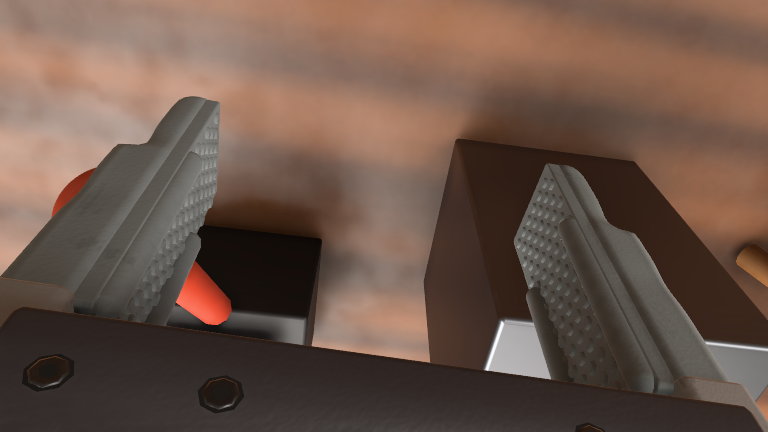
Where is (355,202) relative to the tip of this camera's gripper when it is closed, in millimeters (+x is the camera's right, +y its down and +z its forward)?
(-15, 3, 161)

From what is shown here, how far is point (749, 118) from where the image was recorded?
0.285 metres

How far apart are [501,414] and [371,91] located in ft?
0.760

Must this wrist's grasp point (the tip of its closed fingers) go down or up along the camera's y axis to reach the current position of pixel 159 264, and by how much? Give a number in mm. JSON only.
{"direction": "down", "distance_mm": 21}

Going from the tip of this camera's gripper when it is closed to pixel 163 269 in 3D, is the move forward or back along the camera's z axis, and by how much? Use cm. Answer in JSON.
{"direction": "back", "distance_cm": 4.0}

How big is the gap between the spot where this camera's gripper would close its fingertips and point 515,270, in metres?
0.072

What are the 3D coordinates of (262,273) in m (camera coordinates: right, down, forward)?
(-0.065, 0.031, 0.292)

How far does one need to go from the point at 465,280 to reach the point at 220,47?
0.533 ft

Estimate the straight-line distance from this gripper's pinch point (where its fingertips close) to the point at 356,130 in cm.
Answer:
14.2

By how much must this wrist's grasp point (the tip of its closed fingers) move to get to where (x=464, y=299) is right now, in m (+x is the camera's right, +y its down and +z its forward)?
(0.035, 0.045, 0.072)

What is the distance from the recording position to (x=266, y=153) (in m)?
0.298

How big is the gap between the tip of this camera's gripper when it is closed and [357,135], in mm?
143

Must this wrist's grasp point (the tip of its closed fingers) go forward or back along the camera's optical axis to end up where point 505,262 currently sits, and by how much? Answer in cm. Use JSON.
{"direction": "forward", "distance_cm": 4.7}

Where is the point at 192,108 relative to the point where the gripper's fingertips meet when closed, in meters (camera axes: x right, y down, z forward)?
(-0.045, -0.015, -0.021)

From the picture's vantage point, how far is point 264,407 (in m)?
0.059

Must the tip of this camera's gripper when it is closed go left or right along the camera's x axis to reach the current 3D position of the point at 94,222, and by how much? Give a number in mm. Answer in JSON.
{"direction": "left", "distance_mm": 47}

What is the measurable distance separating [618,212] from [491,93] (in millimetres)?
86

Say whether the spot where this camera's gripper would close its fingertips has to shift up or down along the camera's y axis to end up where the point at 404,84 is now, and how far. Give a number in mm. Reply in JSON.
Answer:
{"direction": "up", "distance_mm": 55}

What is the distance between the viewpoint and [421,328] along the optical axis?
366 mm

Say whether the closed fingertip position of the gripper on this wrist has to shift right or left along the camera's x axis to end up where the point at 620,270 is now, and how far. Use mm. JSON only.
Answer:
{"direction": "right", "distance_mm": 50}
